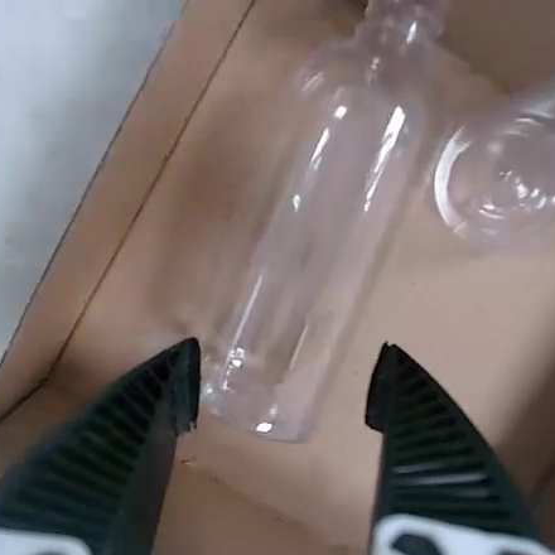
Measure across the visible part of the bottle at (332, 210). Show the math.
True span ≈ 3.8 cm
Opposite edges: (273, 185), (390, 235)
Apparent span = sqrt((390 - 273)^2 + (235 - 185)^2) = 127 px
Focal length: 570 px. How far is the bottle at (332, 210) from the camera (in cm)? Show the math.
Distance from the camera = focal length * true span / apparent span = 570 * 3.8 / 127 = 17.1 cm
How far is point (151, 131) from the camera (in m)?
0.136
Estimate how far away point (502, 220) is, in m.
0.169
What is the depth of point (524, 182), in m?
0.168
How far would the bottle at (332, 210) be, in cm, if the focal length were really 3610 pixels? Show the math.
Distance from the camera = focal length * true span / apparent span = 3610 * 3.8 / 127 = 108.0 cm
